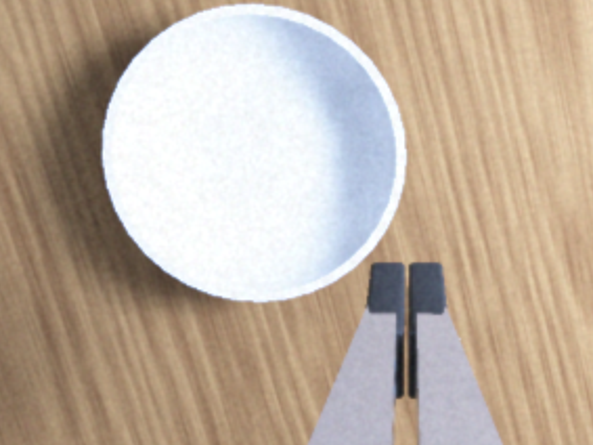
the bowl at (254, 152) distance to camera: 0.260 metres.
straight-line distance point (304, 143) to the bowl at (254, 152): 0.020 metres.
camera range to point (577, 158): 0.254 metres.
point (413, 229) / point (325, 101) distance: 0.063 metres.
point (231, 204) camera distance: 0.264 metres.
camera depth of point (304, 143): 0.258 metres.
